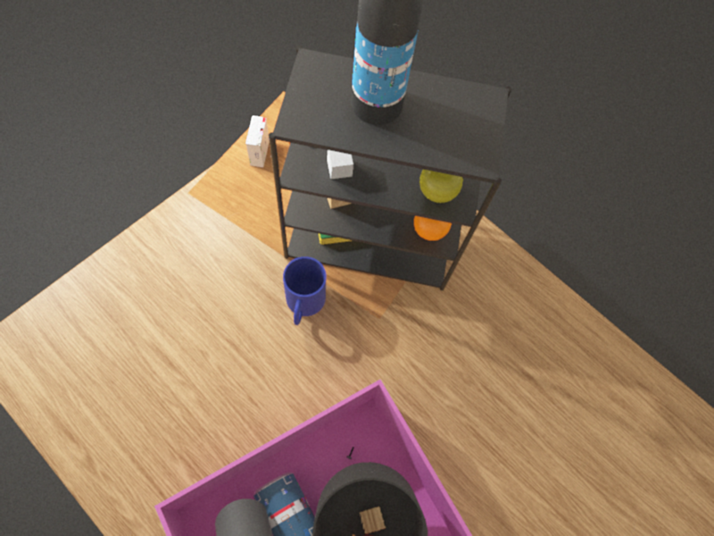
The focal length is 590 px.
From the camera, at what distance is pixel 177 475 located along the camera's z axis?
1022 millimetres

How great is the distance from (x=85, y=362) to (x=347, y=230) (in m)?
0.55

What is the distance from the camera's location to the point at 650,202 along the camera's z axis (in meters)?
2.06

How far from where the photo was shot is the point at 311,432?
3.469 feet

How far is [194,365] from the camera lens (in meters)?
1.10

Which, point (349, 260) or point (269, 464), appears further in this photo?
point (349, 260)

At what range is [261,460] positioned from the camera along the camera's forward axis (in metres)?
1.02

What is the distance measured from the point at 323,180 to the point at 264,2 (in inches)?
65.86

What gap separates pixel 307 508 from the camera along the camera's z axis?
95.9cm

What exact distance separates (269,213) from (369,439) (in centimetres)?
50.4

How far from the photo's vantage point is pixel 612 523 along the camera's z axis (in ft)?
3.39

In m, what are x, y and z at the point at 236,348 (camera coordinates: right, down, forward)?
(-0.230, 0.154, 1.119)

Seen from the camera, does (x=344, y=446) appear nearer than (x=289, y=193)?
Yes

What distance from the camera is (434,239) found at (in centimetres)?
105.0

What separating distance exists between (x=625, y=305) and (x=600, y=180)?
18.39 inches

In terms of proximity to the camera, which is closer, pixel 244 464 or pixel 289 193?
pixel 244 464

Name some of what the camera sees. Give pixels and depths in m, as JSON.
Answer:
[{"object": "box", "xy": [257, 141], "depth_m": 1.212}, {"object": "mug", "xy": [304, 282], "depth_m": 1.177}, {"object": "cube", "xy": [339, 164], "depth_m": 0.931}, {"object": "block", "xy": [372, 520], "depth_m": 0.919}]

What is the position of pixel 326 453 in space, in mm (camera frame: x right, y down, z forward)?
(-55, 331, 1049)
